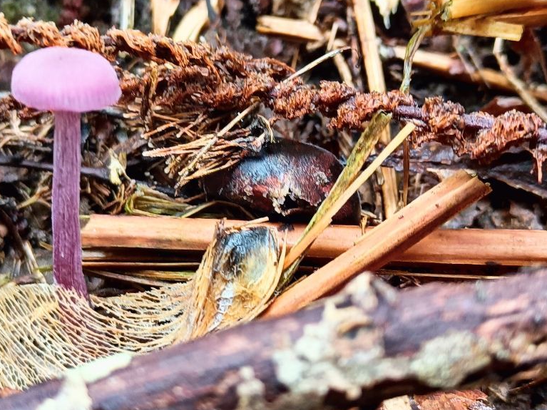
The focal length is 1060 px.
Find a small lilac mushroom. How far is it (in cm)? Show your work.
Location: (65, 100)
Edge pixels: (63, 46), (68, 286)
Span in the image = √((68 − 63)² + (286 − 46)²) = 240 px
True span ≈ 4.3 cm
Depth = focal length × true span / span in the image = 1060 × 4.3 / 240 = 19.0 cm
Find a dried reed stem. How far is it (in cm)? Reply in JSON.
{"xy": [408, 254], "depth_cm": 20.7}
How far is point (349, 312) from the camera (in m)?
0.140
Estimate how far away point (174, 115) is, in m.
0.229
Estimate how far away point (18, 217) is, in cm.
22.7
